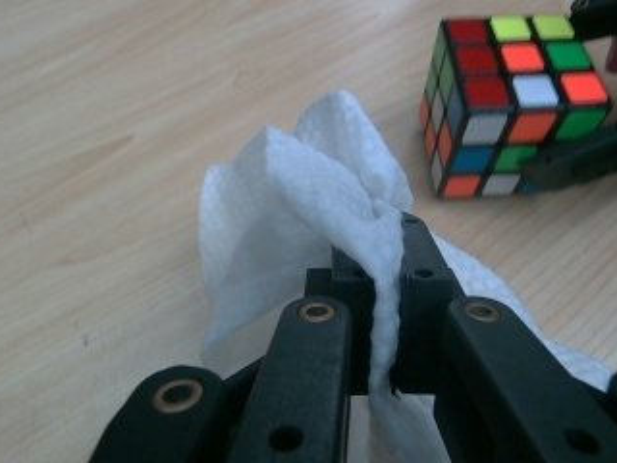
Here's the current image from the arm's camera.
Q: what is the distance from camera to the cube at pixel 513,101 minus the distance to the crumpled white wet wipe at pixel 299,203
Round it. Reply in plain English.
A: Close to 0.06 m.
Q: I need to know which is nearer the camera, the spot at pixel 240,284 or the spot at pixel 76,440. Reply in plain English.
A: That would be the spot at pixel 240,284.
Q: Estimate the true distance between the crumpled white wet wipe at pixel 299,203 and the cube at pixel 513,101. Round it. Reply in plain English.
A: Looks like 0.11 m.
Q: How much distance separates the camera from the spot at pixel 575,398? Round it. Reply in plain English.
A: That's 0.05 m.
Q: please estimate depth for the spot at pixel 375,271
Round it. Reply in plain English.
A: Approximately 0.08 m.
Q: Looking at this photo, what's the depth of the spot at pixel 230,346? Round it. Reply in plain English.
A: It's roughly 0.13 m from the lens.
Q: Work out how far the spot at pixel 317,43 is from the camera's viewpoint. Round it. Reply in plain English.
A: About 0.26 m.
